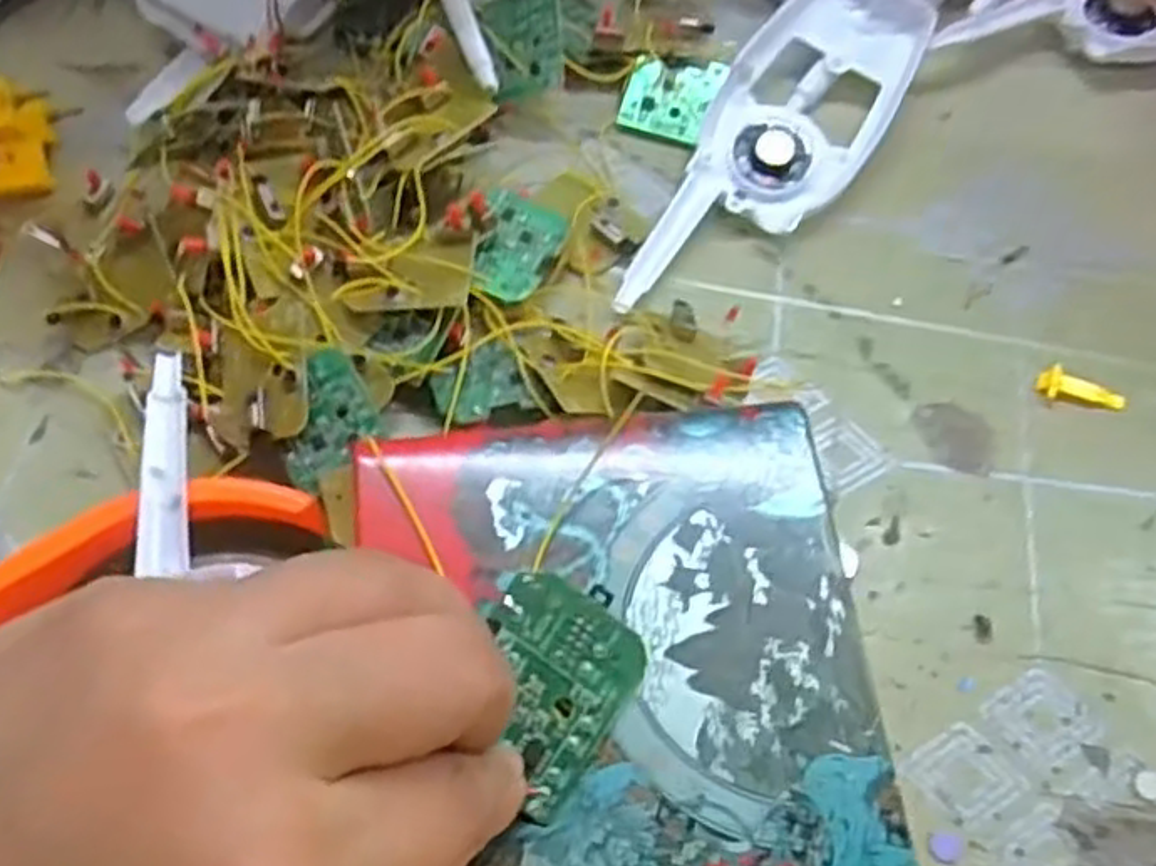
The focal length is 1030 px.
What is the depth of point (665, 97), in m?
0.400
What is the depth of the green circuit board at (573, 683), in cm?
20.8
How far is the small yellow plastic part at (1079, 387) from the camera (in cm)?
34.7
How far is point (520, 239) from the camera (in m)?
0.358
